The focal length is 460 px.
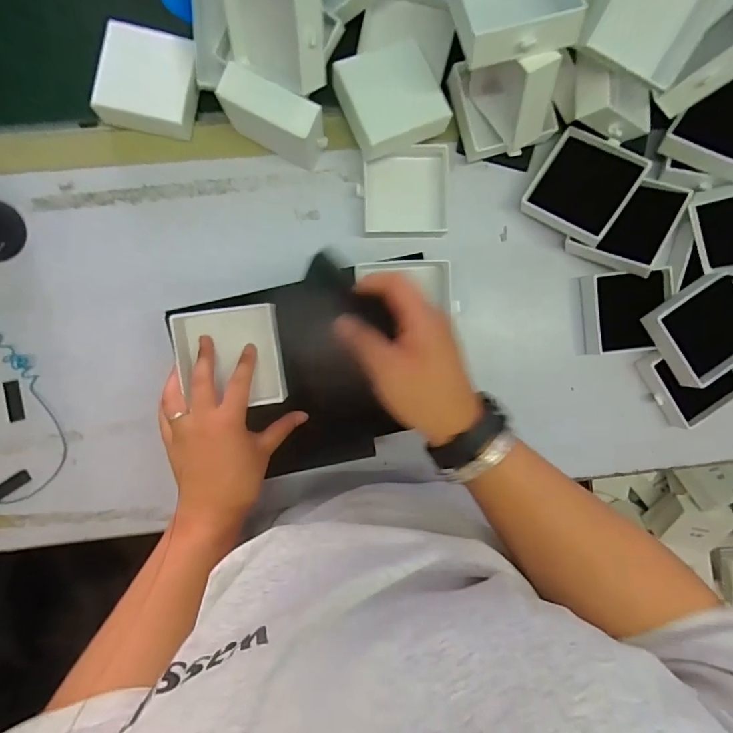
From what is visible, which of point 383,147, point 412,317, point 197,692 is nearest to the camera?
point 197,692

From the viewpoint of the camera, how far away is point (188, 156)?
19.59 inches

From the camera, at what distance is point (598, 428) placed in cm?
54.9

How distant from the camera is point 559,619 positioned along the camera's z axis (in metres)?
0.204

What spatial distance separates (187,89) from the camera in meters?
0.461

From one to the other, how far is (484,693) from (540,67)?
43.3cm

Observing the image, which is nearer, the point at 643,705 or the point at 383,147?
the point at 643,705

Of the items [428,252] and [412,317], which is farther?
[428,252]

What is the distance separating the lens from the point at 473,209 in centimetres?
51.0

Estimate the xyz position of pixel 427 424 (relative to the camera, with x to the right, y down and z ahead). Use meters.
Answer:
(0.039, 0.037, 0.297)

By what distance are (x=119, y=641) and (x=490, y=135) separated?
54.9 cm

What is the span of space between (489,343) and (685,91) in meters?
0.299

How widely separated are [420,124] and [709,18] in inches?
10.21

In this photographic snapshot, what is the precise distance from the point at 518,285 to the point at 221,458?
0.374m

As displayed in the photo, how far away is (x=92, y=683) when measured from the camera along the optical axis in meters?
0.316

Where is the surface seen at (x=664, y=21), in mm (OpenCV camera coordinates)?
(247, -286, 383)

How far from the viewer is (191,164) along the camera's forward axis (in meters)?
0.487

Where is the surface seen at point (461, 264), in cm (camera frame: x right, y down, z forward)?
(10.9, -11.6, 52.9)

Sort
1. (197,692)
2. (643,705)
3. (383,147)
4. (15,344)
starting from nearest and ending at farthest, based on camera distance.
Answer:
(643,705), (197,692), (383,147), (15,344)

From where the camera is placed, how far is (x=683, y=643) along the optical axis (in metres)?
0.249

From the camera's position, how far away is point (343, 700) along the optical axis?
7.22 inches

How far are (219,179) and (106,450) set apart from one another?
32.4 cm

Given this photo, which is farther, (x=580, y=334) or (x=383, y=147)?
(x=580, y=334)
